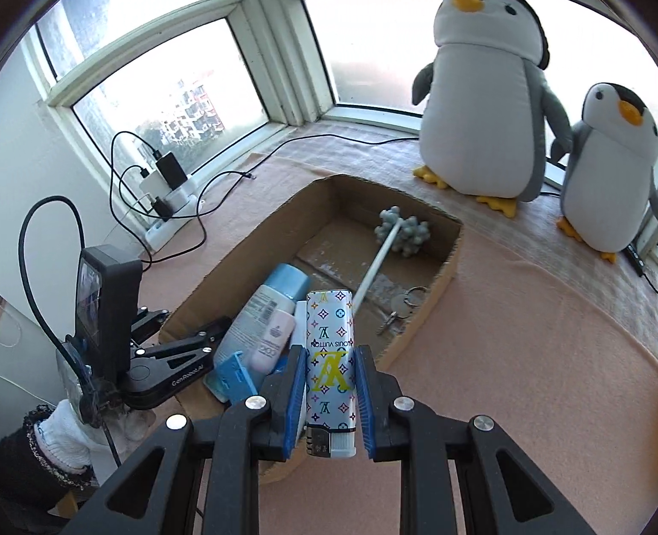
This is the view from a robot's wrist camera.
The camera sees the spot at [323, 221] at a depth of 31 cm.
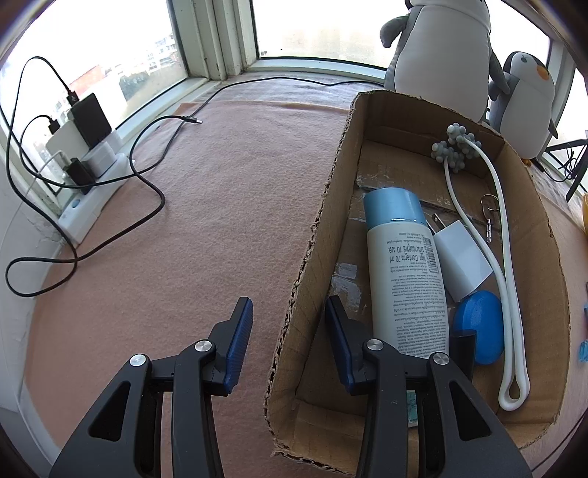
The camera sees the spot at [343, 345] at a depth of 8 cm.
